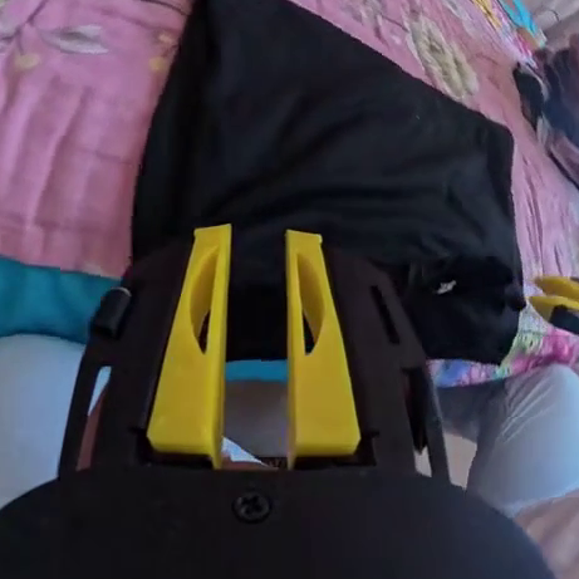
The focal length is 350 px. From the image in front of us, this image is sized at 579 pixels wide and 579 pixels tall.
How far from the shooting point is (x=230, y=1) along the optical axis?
26.2 cm

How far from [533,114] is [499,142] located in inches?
16.88

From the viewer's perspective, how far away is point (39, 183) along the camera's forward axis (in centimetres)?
20.1

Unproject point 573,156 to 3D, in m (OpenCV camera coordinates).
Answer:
(0.731, -0.300, 0.687)

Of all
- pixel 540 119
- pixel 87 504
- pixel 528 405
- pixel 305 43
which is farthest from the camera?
pixel 540 119

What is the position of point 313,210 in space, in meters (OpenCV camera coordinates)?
(0.020, -0.066, 0.293)

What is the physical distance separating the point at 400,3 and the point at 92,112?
63.0 centimetres

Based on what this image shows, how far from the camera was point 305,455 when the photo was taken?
0.067 m

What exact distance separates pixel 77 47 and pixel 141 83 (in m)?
0.067

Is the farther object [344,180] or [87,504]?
[344,180]

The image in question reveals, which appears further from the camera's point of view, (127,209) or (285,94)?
(285,94)

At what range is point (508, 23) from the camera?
0.956 meters

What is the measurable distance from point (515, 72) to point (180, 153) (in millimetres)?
968

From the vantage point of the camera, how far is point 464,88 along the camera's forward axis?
0.541m

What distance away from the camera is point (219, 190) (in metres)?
0.251

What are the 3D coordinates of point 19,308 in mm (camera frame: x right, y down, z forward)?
(-203, 22, 222)

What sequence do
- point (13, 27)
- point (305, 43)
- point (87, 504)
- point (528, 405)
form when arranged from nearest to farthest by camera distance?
point (87, 504) < point (13, 27) < point (305, 43) < point (528, 405)

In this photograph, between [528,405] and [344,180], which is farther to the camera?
[528,405]

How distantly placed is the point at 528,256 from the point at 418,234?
308 mm

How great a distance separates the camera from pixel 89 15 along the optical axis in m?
0.215

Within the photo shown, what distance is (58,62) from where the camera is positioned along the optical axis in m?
0.202

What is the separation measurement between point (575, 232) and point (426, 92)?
606 millimetres

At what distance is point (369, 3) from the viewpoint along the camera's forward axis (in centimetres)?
46.4
